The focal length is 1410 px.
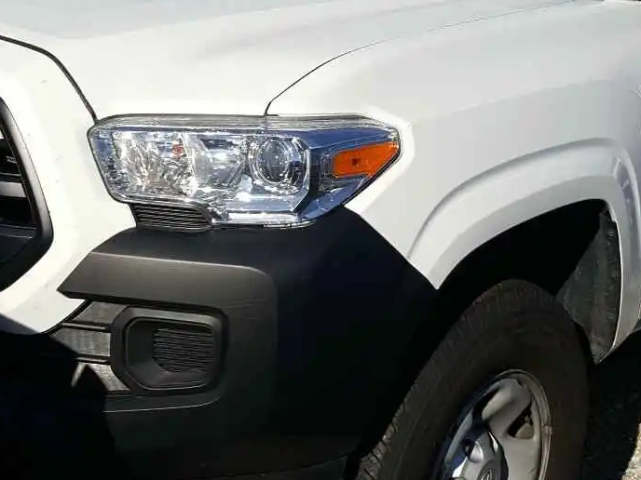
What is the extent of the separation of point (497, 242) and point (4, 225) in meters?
1.00

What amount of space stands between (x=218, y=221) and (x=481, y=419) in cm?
87

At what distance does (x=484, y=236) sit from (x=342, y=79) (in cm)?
43

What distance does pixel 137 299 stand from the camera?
2.48 metres

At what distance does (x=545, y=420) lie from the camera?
322cm

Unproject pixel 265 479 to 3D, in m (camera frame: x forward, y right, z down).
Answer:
(2.61, -0.10, 0.43)

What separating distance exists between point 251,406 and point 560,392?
985mm

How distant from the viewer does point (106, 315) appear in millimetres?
2516

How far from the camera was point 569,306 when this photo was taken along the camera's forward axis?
11.2 feet

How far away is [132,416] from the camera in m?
2.50

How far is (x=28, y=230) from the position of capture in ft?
8.39

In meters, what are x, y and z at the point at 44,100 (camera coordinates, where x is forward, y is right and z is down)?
(2.54, -0.50, -0.25)

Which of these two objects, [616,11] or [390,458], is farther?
[616,11]

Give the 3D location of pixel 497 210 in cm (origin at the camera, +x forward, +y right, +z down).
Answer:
(281, 35, -6)

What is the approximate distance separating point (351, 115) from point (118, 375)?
2.07ft

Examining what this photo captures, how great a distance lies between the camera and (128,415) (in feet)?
8.20

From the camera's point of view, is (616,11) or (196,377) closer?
(196,377)

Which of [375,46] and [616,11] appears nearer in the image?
[375,46]

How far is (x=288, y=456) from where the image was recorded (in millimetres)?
2593

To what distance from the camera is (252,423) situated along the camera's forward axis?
2.51m

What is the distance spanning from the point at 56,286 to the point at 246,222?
14.1 inches
